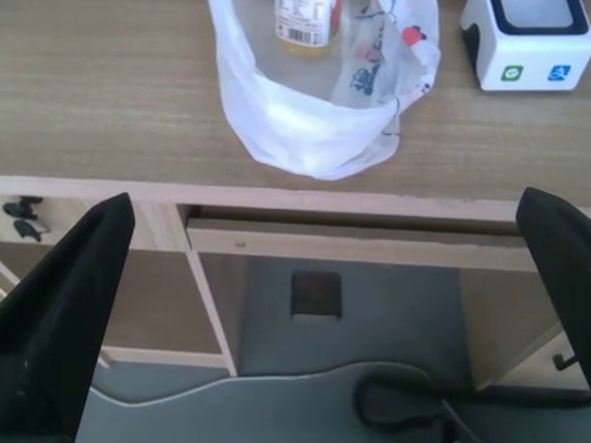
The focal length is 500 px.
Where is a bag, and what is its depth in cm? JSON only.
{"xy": [312, 108], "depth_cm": 34.5}
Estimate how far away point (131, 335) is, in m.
0.963
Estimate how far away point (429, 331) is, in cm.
108.6
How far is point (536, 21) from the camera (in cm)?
44.4
